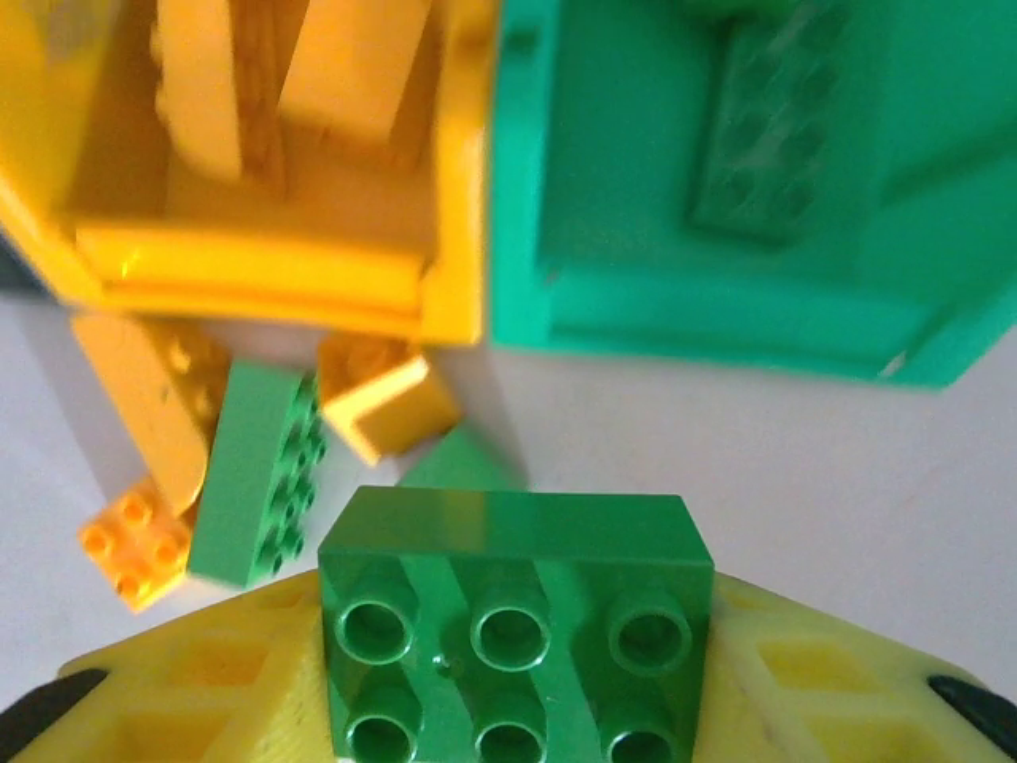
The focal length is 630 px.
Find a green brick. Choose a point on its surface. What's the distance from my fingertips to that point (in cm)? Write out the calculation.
Where the fingertips would meet: at (514, 604), depth ≈ 9.4 cm
Green brick: at (520, 627), depth ≈ 7.6 cm
Ahead = object depth - fingertip depth = 7.6 - 9.4 = -1.8 cm
Right of the fingertips ≈ 0.0 cm
Down from the fingertips ≈ -0.4 cm
Distance = √(ahead² + right² + down²) = √((-1.8)² + 0.0² + (-0.4)²) = 1.8 cm
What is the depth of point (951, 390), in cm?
19.0
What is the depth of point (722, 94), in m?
0.170
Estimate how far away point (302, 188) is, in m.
0.197
